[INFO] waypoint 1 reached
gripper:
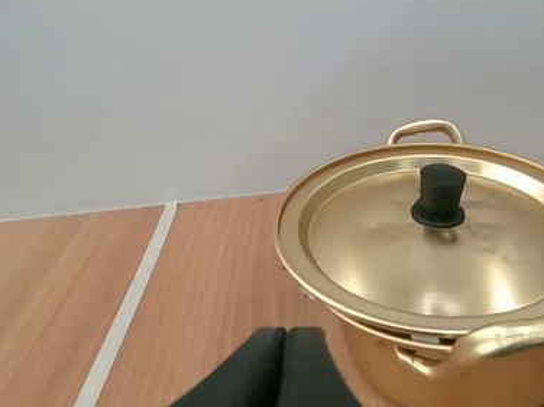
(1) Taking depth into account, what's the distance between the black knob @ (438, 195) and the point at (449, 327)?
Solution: 0.076 m or so.
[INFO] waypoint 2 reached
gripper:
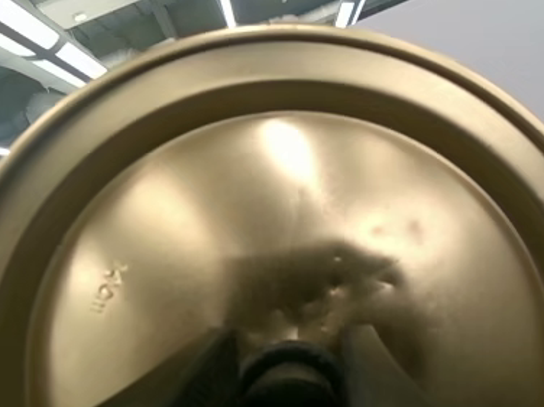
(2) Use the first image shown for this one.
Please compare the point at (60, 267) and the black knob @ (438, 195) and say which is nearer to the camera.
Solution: Looks like the black knob @ (438, 195).
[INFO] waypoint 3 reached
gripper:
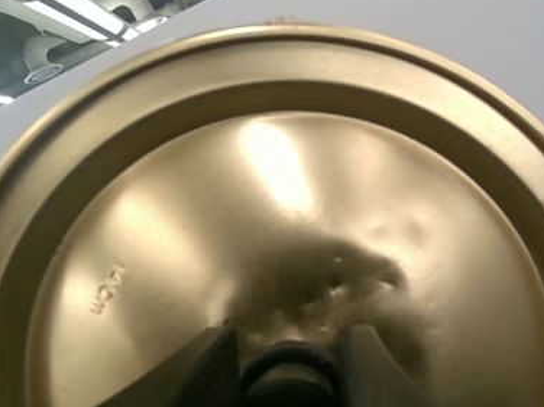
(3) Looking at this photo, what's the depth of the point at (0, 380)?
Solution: It's about 0.158 m away.
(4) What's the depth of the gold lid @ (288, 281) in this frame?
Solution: About 0.152 m.
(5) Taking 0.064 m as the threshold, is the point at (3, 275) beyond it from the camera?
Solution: Yes.
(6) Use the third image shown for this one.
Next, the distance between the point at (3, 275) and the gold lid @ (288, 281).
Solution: About 0.074 m, straight-line.
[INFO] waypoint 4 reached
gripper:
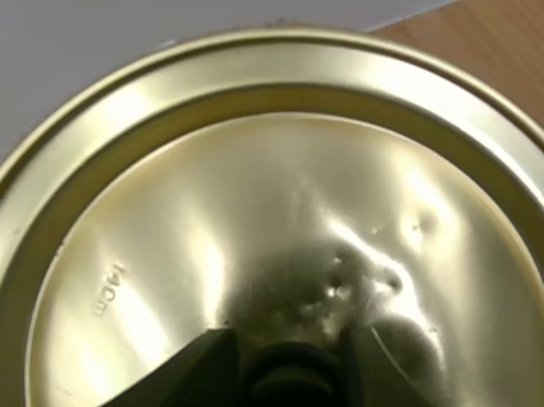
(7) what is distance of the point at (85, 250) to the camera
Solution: The point at (85, 250) sits about 0.159 m away.
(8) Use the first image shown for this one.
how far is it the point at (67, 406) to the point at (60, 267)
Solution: About 0.157 m.
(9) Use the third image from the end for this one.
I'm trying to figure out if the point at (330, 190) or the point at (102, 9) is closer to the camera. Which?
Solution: The point at (330, 190) is in front.
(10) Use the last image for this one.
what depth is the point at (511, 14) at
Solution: Roughly 0.343 m from the viewpoint.
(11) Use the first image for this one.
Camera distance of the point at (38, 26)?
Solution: I'd estimate 0.454 m.
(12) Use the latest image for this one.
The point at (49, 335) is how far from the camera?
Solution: I'd say 0.159 m.
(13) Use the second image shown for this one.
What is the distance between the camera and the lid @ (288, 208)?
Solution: Estimated at 0.153 m.
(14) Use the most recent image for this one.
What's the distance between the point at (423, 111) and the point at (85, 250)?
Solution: It comes to 0.098 m.
